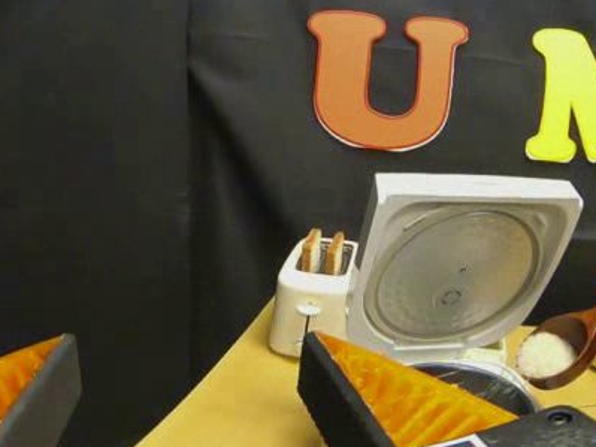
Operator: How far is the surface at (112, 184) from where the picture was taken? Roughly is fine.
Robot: 79 cm
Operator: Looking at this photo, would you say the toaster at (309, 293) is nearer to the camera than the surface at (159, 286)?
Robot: yes
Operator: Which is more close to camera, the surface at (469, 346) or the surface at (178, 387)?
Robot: the surface at (469, 346)
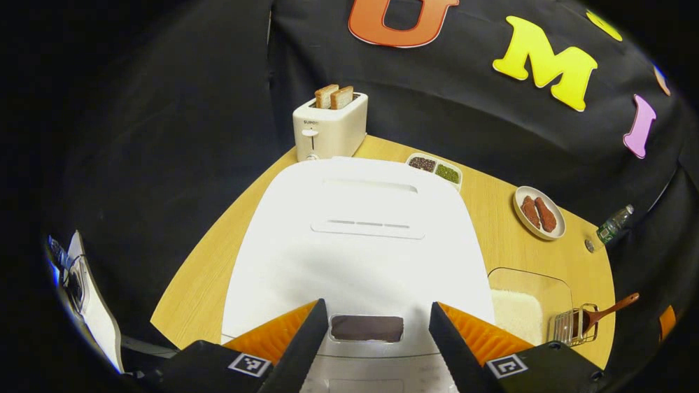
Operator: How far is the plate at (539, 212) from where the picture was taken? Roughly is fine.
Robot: 42 cm
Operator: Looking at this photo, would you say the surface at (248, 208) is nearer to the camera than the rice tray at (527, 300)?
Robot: no
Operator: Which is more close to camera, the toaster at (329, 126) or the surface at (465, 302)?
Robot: the surface at (465, 302)
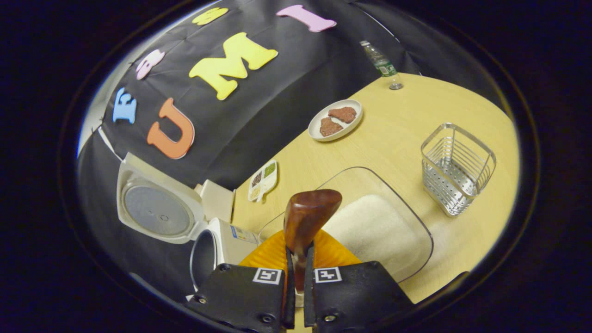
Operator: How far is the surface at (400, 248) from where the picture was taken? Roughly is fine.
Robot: 14 cm
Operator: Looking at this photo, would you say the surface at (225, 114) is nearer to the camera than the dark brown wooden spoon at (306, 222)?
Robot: no
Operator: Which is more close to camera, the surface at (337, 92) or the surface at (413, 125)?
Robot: the surface at (413, 125)
